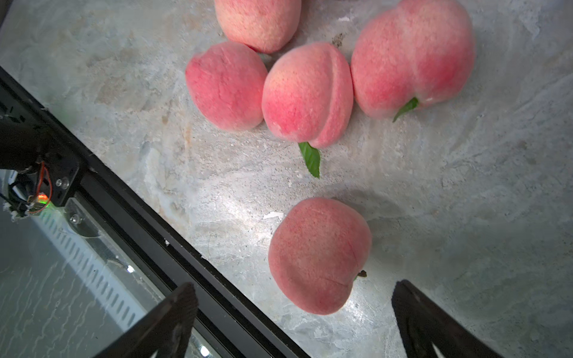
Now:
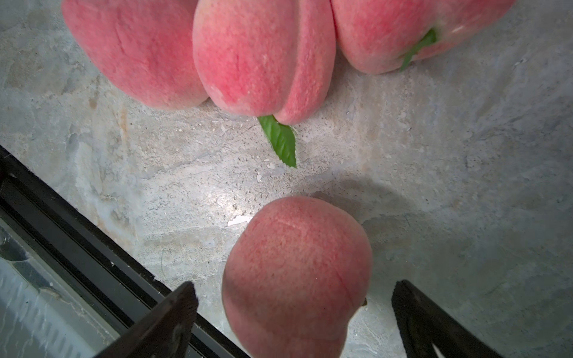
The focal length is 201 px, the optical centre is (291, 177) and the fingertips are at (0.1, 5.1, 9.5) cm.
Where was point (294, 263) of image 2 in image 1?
[322, 234]
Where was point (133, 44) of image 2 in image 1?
[226, 93]
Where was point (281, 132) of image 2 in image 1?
[312, 152]
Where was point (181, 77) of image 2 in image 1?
[248, 112]
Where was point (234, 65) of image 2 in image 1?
[292, 113]
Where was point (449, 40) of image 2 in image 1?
[426, 103]
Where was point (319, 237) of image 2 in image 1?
[338, 220]
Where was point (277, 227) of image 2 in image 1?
[312, 213]
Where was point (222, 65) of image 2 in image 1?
[285, 112]
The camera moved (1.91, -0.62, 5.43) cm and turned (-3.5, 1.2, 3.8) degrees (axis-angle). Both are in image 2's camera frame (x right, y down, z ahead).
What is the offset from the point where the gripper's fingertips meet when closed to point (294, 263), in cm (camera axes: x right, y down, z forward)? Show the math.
Match in image 1: (322, 234)
Lens distortion: small
Without the rotation = (322, 234) rotated by (3.5, -1.2, -3.8) degrees = (321, 219)
Disparity in y = 219 − 263 = -44 px
Pixels from centre = 219 − 177 = 42 px
Depth = (focal length × move down − pixels from centre × move ahead) ÷ disparity = (201 × (-0.62) − 42 × 5.43) ÷ (-44) = (-124.62 − 228.06) ÷ (-44) = -352.68 ÷ (-44) = 8.0 cm
Right of the camera ≈ 0.1 cm
Down from the camera ≈ 3.2 cm
Offset = (right, down, depth) − fingertips = (0.1, 3.2, 8.0) − (0.1, 5.1, 9.5) = (0.0, -1.9, -1.5) cm
Would the fingertips close on that exact spot? no
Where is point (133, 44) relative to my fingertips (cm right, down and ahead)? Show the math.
Match in image 1: (226, 93)
Lens distortion: small
Without the rotation = (226, 93) rotated by (3.5, -1.2, -3.8) degrees = (213, 82)
Disparity in x = 213 − 133 = 80 px
Pixels from centre = 213 − 291 = -78 px
Depth = (focal length × move right − pixels from centre × move ahead) ÷ disparity = (201 × 1.91 − (-78) × 5.43) ÷ 80 = (383.91 − (-423.54)) ÷ 80 = 807.45 ÷ 80 = 10.1 cm
Right of the camera ≈ -8.0 cm
Down from the camera ≈ -6.3 cm
Offset = (right, down, depth) − fingertips = (-8.0, -6.3, 10.1) − (0.1, 5.1, 9.5) = (-8.1, -11.4, 0.6) cm
Would the fingertips close on that exact spot? no
